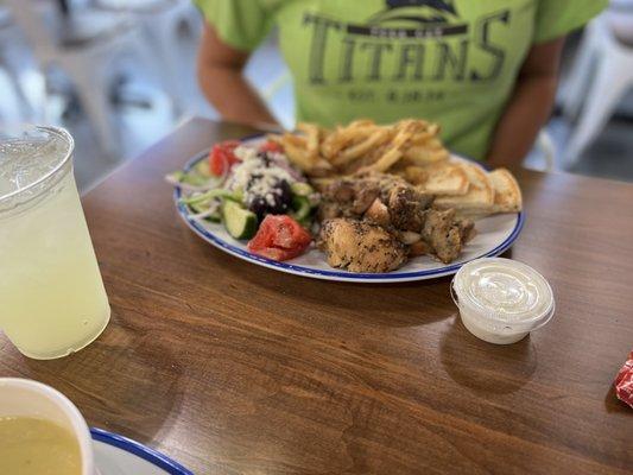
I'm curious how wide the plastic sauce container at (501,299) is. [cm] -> 7.4 cm
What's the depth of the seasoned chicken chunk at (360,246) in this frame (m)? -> 0.554 m
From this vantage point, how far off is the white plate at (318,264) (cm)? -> 57.1 cm
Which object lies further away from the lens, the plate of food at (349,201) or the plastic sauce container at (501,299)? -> the plate of food
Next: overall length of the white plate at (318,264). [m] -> 0.260 m
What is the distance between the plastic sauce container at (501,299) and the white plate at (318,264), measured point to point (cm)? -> 14.2 cm
